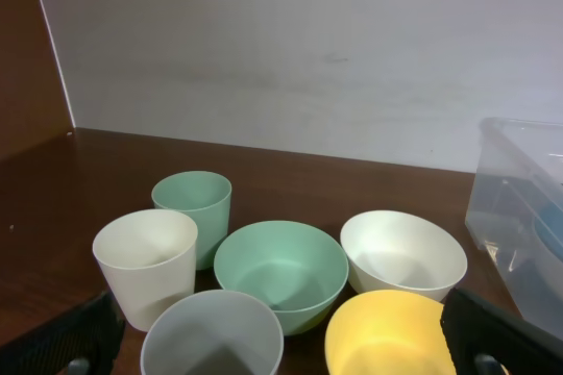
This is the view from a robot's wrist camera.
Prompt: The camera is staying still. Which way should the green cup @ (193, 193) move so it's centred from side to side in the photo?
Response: Right

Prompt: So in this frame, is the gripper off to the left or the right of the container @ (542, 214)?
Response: Left

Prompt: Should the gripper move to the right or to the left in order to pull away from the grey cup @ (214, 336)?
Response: Right

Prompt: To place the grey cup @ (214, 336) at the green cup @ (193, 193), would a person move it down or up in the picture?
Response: Up

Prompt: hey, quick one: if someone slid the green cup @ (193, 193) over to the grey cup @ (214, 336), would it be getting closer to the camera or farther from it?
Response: Closer

